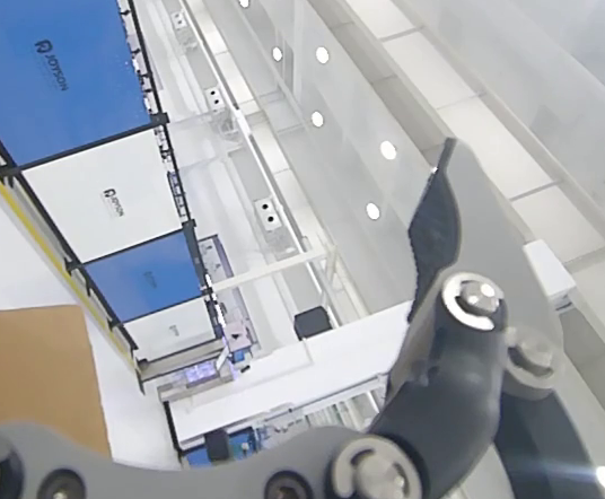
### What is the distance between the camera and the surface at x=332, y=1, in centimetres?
650.8 centimetres

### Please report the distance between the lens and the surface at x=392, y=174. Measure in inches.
265.0 inches

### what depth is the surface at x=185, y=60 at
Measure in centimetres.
711.4 centimetres

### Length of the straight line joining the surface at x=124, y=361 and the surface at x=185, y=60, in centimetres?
405.9 centimetres

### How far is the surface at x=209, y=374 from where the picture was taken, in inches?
263.7 inches

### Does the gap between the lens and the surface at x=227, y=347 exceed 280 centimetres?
Yes

